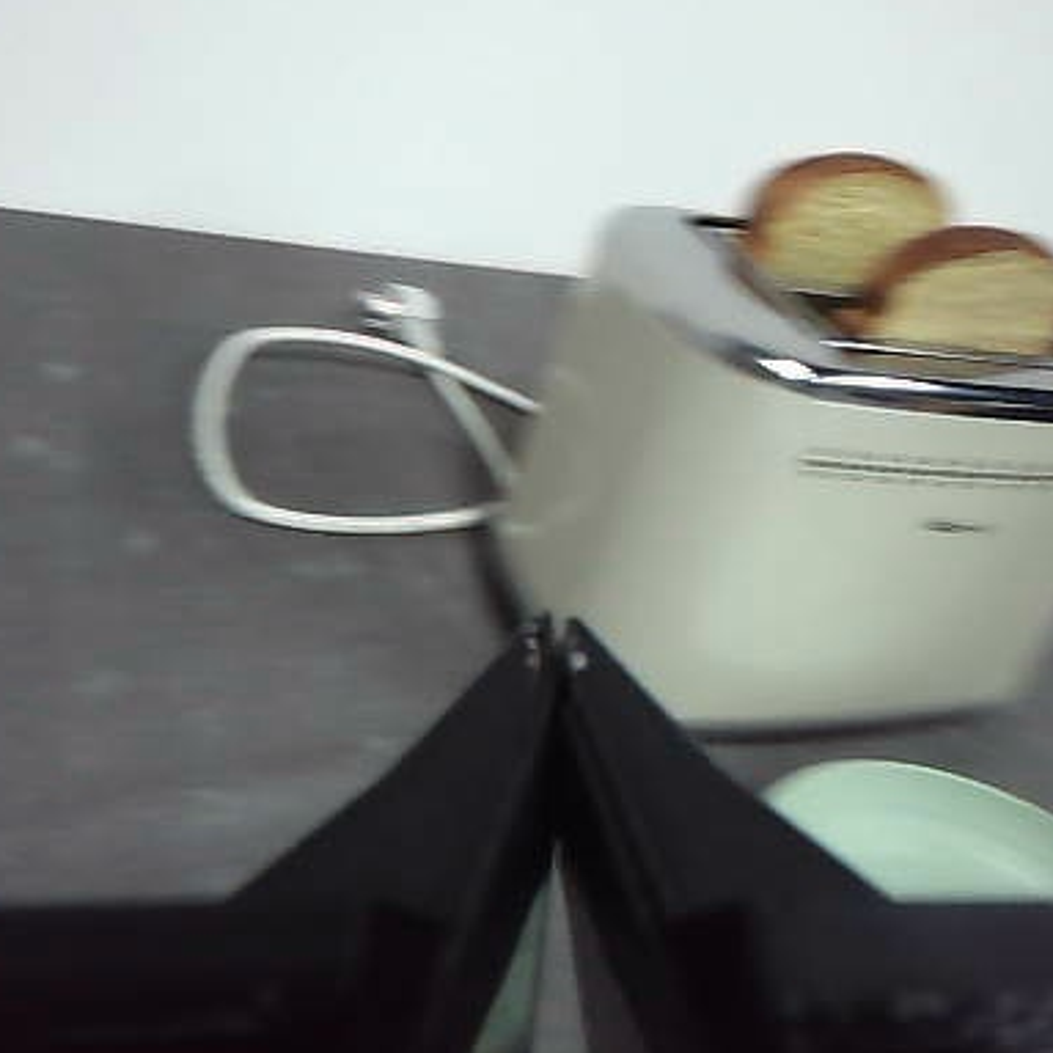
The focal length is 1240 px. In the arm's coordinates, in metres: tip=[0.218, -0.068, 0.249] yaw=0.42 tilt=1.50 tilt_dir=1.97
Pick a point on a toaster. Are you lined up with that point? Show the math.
Toaster: at (837, 531)
Spot straight below the gripper: below the picture
Offset right in the picture ≈ 0.142 m
Offset up in the picture ≈ 0.283 m
Picture right, in the arm's axes = (cos(yaw), sin(yaw)) = (cos(0.42), sin(0.42)) = (0.913, 0.408)
Picture up, in the arm's axes = (-sin(yaw), cos(yaw)) = (-0.408, 0.913)
Move = offset right × picture right + offset up × picture up = 0.142 × (0.913, 0.408) + 0.283 × (-0.408, 0.913) = (0.014, 0.316) m
Goal = tip + move = (0.218, -0.068) + (0.014, 0.316) = (0.232, 0.248) m
Length of the move = √(0.014² + 0.316²) = 0.316 m
Lined up (within 0.02 m)? 0.316 ≥ 0.02, so no
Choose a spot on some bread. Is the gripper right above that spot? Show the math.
Bread: at (974, 287)
Spot straight below the gripper: below the picture
Offset right in the picture ≈ 0.169 m
Offset up in the picture ≈ 0.323 m
Picture right, in the arm's axes = (cos(yaw), sin(yaw)) = (cos(0.42), sin(0.42)) = (0.913, 0.408)
Picture up, in the arm's axes = (-sin(yaw), cos(yaw)) = (-0.408, 0.913)
Move = offset right × picture right + offset up × picture up = 0.169 × (0.913, 0.408) + 0.323 × (-0.408, 0.913) = (0.023, 0.364) m
Goal = tip + move = (0.218, -0.068) + (0.023, 0.364) = (0.241, 0.296) m
Length of the move = √(0.023² + 0.364²) = 0.365 m
Lined up (within 0.02 m)? 0.365 ≥ 0.02, so no
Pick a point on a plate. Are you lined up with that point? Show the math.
Plate: at (947, 828)
Spot straight below the gripper: below the picture
Offset right in the picture ≈ 0.225 m
Offset up in the picture ≈ 0.265 m
Picture right, in the arm's axes = (cos(yaw), sin(yaw)) = (cos(0.42), sin(0.42)) = (0.913, 0.408)
Picture up, in the arm's axes = (-sin(yaw), cos(yaw)) = (-0.408, 0.913)
Move = offset right × picture right + offset up × picture up = 0.225 × (0.913, 0.408) + 0.265 × (-0.408, 0.913) = (0.097, 0.334) m
Goal = tip + move = (0.218, -0.068) + (0.097, 0.334) = (0.315, 0.266) m
Length of the move = √(0.097² + 0.334²) = 0.348 m
Lined up (within 0.02 m)? 0.348 ≥ 0.02, so no
